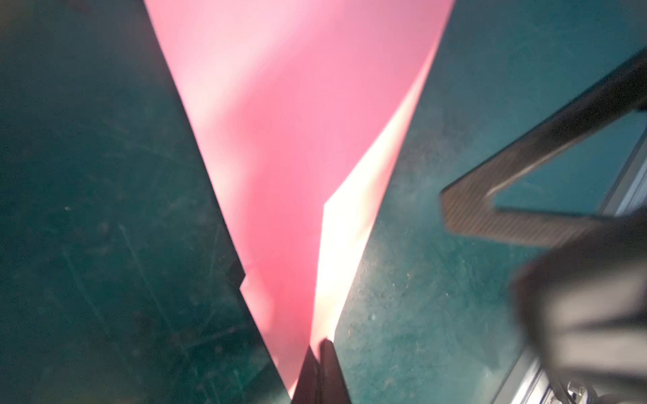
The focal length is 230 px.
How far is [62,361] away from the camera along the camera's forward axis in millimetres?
67

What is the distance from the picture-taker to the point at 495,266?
154mm

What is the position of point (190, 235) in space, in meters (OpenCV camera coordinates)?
(-0.045, 0.008, 0.078)

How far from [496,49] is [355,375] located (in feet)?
0.626

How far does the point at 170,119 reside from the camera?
0.239 ft

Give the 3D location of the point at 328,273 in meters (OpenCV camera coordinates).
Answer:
(0.003, 0.026, 0.100)

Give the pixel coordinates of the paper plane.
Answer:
(280,140)

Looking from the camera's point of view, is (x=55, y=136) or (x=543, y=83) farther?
(x=543, y=83)

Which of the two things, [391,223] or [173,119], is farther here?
[391,223]

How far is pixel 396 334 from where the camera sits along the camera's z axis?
0.398 feet

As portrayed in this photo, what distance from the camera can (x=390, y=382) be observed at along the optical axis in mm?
123

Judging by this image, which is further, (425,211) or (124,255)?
(425,211)

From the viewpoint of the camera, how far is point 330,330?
0.103 meters

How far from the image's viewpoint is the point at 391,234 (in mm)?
114

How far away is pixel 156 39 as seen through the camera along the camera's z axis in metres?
0.070

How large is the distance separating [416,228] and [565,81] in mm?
177

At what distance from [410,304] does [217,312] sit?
0.097 meters

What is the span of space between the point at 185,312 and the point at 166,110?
2.49 inches
